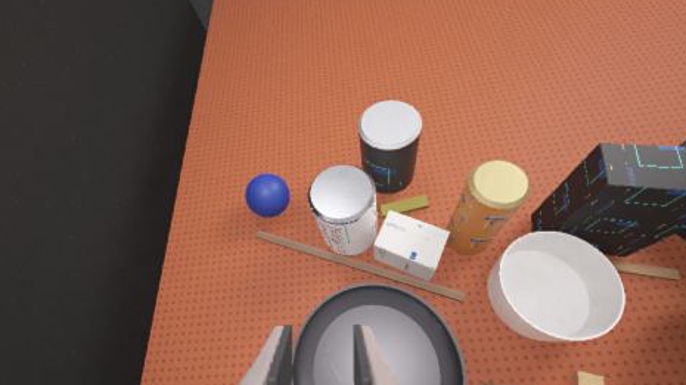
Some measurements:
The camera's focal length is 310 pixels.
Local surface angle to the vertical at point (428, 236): 90 degrees
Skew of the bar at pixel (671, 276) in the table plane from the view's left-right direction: 12 degrees
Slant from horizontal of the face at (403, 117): 0 degrees
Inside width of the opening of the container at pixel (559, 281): 4 in
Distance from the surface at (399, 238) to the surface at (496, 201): 4 in
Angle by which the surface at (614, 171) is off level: 1 degree
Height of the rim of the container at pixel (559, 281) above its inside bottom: 2 in
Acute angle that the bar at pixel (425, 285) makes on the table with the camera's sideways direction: 19 degrees
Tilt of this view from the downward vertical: 31 degrees
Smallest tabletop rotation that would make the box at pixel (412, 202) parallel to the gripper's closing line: 11 degrees
